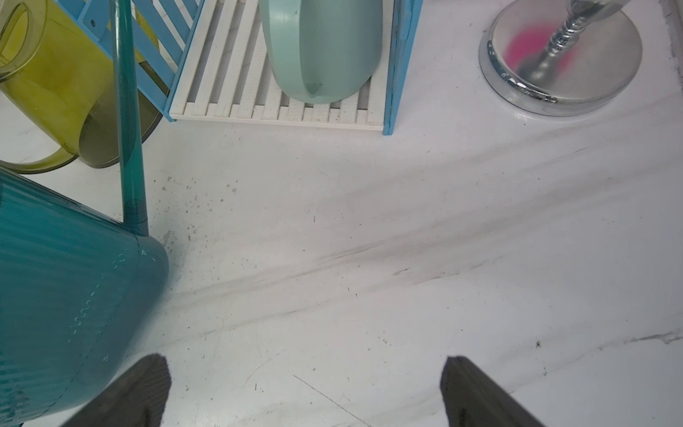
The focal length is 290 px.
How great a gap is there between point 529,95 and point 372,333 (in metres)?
0.282

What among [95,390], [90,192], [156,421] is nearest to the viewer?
[156,421]

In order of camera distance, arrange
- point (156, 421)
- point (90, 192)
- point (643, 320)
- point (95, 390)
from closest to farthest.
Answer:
point (156, 421)
point (95, 390)
point (643, 320)
point (90, 192)

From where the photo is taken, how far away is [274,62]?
0.226 m

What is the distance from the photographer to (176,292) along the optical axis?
298mm

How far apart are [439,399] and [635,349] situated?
16.6 cm

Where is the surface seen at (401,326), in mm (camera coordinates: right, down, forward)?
(54, 99, 283)

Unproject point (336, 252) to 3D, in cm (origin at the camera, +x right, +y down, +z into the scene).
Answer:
(-0.7, 3.7, 30.5)

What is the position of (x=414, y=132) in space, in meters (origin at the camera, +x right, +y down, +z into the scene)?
(0.081, -0.087, 0.340)

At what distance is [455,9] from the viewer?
1.272 ft

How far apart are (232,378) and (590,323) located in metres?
0.327

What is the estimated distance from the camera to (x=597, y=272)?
0.291 m

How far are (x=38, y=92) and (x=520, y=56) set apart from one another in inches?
20.18

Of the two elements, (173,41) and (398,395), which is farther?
(173,41)

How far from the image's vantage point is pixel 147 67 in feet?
1.153

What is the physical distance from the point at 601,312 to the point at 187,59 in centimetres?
52.6

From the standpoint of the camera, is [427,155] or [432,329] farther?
[427,155]

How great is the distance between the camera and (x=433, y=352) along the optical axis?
0.906 ft

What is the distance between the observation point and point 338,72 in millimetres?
286

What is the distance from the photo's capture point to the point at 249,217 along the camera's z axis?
32.0 cm

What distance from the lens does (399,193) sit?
32.0cm

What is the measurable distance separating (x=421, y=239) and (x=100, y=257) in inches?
11.13

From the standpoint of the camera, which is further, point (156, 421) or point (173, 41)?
point (173, 41)
